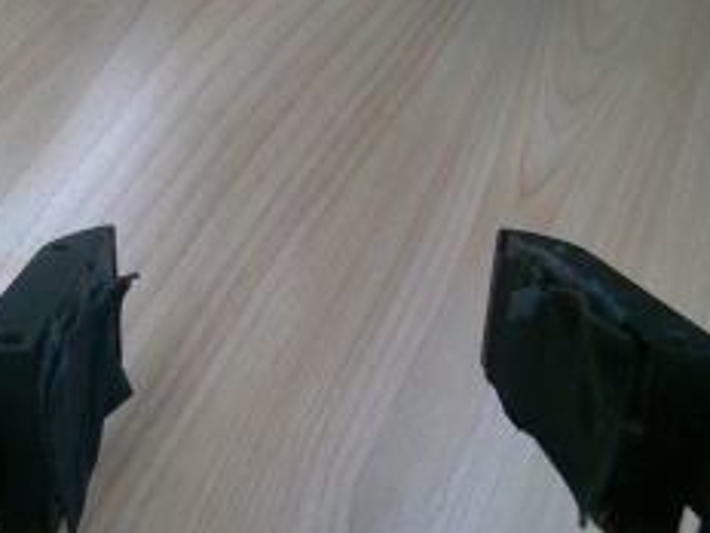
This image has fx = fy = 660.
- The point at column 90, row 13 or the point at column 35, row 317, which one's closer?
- The point at column 35, row 317 is nearer.
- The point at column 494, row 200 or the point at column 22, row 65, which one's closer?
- The point at column 22, row 65 is nearer.
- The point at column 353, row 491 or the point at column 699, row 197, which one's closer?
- The point at column 353, row 491 is nearer.
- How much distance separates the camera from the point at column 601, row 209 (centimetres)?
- It's about 22.8 centimeters away.
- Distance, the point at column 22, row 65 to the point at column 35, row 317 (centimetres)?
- Best guess: 11.6 centimeters.
